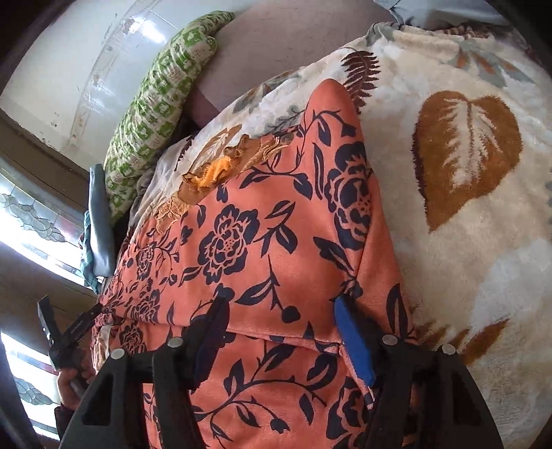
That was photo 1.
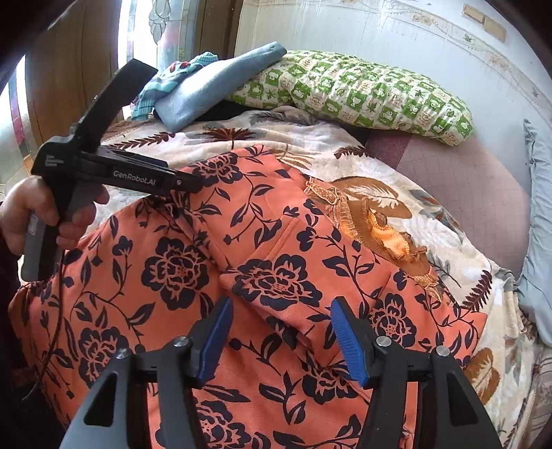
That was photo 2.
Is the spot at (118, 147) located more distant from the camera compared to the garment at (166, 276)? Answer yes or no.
Yes
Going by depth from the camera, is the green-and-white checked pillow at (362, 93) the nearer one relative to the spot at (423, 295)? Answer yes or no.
No
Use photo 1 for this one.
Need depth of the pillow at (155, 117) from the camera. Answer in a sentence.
It's roughly 35.4 cm from the lens.
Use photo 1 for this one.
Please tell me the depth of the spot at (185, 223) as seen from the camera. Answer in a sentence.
The depth is 23.6 cm.
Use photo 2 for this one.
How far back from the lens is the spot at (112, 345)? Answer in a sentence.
The depth is 12.8 cm.
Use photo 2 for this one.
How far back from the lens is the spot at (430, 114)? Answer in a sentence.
The depth is 28.3 cm.
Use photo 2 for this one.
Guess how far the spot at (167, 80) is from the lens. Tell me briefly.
About 35.7 cm from the camera.
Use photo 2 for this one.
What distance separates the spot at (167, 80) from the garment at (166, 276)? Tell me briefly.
Looks like 50.3 cm.
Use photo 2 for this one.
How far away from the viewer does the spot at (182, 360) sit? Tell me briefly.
Around 6.5 cm.
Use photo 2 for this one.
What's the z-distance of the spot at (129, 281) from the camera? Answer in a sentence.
The spot at (129, 281) sits about 16.5 cm away.
